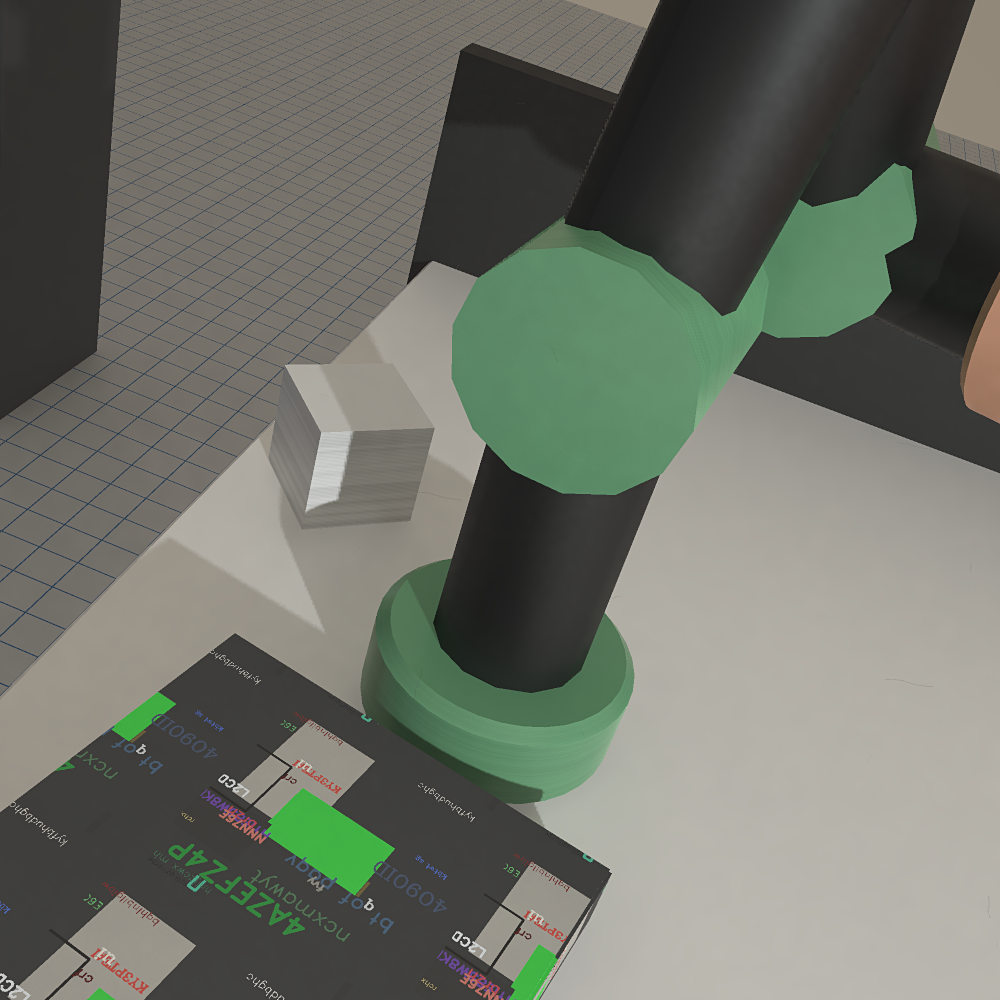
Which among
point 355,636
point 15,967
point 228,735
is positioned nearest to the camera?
point 15,967

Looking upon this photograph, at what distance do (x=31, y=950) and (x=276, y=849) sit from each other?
65 millimetres

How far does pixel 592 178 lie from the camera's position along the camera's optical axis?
0.299 meters

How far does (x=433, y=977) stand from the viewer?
30.4 cm

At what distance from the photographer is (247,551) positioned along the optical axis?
45.2cm

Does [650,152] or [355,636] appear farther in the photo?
[355,636]

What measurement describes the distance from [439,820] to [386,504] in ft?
0.542

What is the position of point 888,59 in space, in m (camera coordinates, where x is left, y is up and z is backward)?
(-0.095, 0.107, -0.297)

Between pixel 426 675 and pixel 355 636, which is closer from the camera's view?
pixel 426 675

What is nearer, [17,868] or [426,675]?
[17,868]

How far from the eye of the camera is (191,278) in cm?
206.7

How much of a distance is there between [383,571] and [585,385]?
0.182m

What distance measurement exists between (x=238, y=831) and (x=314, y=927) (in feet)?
0.114

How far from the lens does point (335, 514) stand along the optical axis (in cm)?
47.2

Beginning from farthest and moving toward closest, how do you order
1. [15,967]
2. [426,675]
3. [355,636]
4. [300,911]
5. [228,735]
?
[355,636], [426,675], [228,735], [300,911], [15,967]

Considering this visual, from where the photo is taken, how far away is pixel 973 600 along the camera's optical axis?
1.805ft

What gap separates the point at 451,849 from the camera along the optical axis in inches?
13.27

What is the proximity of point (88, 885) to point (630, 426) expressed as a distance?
0.577 ft

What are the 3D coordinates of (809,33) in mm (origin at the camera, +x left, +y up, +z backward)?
(-66, 99, -258)

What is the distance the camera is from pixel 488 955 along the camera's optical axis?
313mm

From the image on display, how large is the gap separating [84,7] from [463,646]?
52.75 inches

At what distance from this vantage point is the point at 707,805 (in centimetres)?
40.8

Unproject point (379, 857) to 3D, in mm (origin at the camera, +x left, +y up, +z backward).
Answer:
(33, -97, -329)
